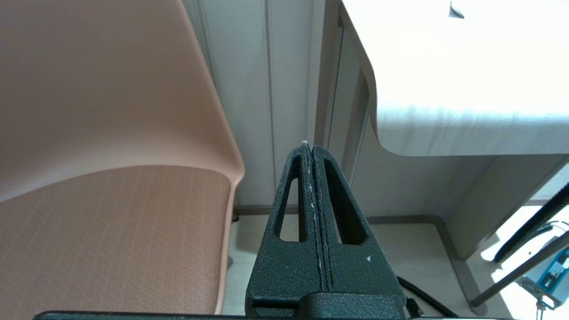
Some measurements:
* **point <205, 142> range from camera (m):** 0.545
* **spatial distance the brown chair at <111, 200> to point <263, 41> (m):** 0.402
* **distance camera to point <257, 76> (m):** 0.619
* **Distance (point <113, 104>, point <169, 190>) (m):** 0.172
* **the brown chair at <111, 200> observed depth (m):** 0.501
